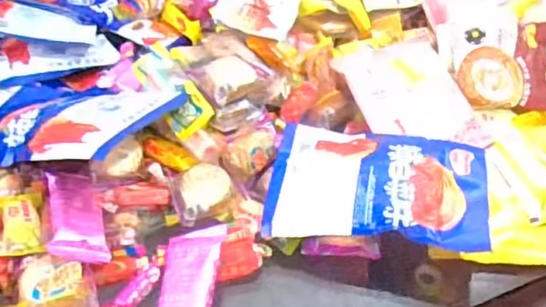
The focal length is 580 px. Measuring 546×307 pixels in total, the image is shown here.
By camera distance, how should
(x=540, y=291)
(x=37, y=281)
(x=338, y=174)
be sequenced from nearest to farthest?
(x=37, y=281)
(x=338, y=174)
(x=540, y=291)

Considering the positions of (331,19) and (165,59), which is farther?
(331,19)

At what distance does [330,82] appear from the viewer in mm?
545

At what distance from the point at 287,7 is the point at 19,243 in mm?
310

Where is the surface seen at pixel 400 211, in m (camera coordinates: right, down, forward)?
(0.098, 0.044, 0.437)

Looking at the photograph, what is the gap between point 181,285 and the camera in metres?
0.42

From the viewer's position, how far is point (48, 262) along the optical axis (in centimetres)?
42.4

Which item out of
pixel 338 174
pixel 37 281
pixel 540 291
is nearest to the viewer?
pixel 37 281

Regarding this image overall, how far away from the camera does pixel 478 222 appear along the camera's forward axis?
0.44m

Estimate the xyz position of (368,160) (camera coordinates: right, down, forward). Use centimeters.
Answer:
(7.9, 0.5, 47.6)

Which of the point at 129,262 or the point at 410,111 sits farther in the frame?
the point at 410,111

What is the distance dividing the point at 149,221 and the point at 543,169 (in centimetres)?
34.4

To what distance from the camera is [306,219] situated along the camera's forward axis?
1.500 ft

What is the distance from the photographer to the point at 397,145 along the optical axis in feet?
1.61

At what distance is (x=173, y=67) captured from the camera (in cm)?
51.3

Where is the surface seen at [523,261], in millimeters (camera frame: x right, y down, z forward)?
(199, 86, 445)

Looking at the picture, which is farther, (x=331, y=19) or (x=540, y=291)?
(x=540, y=291)

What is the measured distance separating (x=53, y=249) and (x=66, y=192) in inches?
2.04

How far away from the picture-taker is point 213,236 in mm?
451

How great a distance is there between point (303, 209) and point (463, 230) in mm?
125

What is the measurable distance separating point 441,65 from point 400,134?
98 mm

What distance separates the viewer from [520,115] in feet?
1.81

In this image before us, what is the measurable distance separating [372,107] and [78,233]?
0.869 feet
